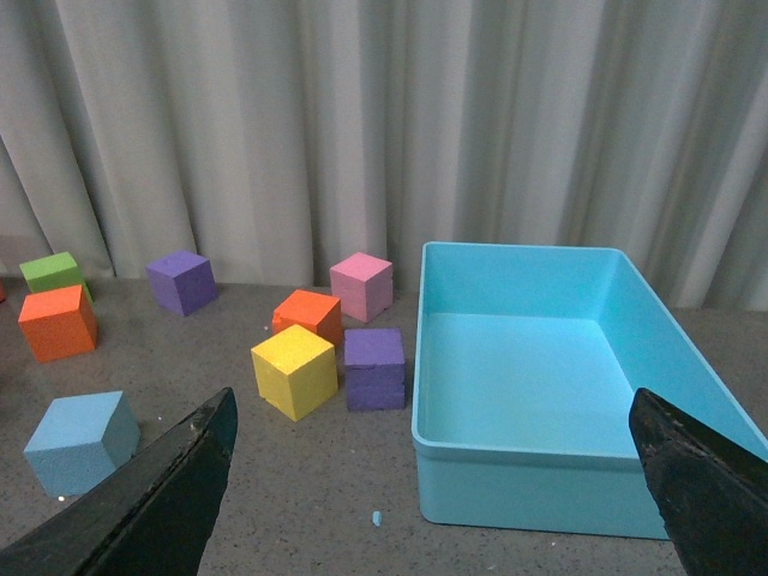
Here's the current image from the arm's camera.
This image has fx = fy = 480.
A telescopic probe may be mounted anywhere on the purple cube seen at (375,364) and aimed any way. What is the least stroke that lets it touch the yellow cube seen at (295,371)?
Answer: 0.01 m.
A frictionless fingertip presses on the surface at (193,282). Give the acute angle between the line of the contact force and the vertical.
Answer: 89°.
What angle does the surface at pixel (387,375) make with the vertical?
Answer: 3°.
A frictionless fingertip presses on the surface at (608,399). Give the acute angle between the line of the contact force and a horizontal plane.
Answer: 90°.
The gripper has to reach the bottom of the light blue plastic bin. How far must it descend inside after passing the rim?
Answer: 0.10 m.
